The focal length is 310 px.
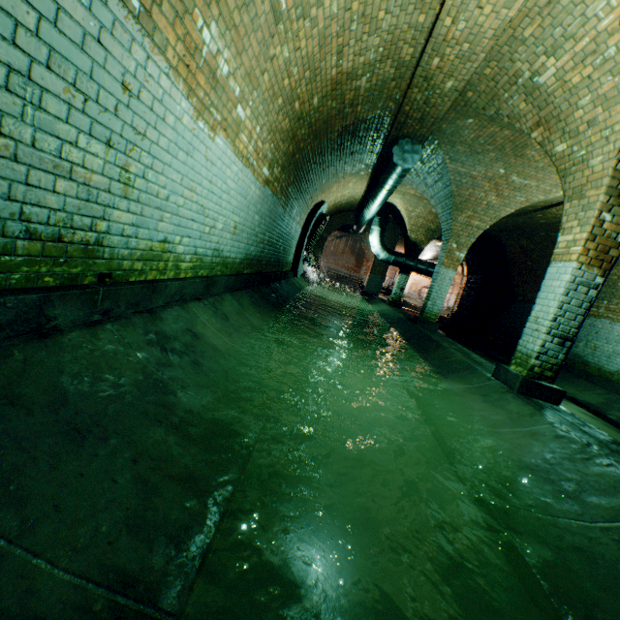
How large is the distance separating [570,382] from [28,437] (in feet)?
38.0

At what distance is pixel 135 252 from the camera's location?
2.57 meters

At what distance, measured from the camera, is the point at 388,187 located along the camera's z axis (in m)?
8.51

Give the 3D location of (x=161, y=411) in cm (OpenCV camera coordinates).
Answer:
(-92, 62, 191)

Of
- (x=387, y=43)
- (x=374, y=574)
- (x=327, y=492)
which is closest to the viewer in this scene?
(x=374, y=574)

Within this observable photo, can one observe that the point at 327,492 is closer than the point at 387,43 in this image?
Yes

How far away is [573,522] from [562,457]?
877mm

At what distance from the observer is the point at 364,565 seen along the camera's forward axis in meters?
1.53

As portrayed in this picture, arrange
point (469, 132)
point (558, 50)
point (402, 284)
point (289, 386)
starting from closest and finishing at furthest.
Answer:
point (289, 386), point (558, 50), point (469, 132), point (402, 284)

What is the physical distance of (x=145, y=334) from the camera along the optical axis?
245cm

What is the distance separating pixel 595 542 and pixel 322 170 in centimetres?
910

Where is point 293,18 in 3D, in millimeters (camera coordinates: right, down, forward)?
(-185, -3175, 3381)

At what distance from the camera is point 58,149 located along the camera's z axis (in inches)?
65.3

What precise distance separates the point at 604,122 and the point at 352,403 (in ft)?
14.6

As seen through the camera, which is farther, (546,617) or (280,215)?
(280,215)

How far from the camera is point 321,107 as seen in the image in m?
5.59

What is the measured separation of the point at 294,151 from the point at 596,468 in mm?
6374

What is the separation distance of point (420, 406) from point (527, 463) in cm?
115

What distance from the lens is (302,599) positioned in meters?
1.29

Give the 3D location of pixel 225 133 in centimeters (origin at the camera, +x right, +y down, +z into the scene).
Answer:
(-92, -193, 338)

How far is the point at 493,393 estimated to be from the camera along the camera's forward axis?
4230 mm

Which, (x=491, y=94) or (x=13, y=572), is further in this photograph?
(x=491, y=94)

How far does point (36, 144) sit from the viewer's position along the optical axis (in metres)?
1.54
